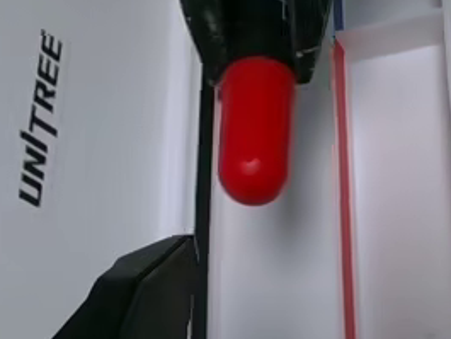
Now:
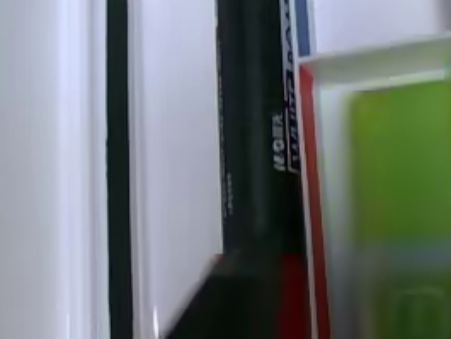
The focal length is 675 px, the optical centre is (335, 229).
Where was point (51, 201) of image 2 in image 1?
[160, 132]
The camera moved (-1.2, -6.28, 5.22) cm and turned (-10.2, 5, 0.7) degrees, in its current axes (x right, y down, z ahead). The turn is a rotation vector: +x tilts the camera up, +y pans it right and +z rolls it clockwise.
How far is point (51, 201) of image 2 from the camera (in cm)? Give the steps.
Match in image 1: (160, 132)
Lens distortion: small
Corrected for the turn = (160, 132) rotated by (10.2, -5, -0.7) degrees = (84, 3)
Disparity in y = 3 - 201 = -198 px
Pixels from centre = 3 - 229 = -226 px
Depth = (focal length * move down - pixels from centre * move ahead) / disparity = (675 * (-6.28) - (-226) * 5.22) / (-198) = (-4239 - (-1179.72)) / (-198) = -3059.28 / (-198) = 15.5 cm
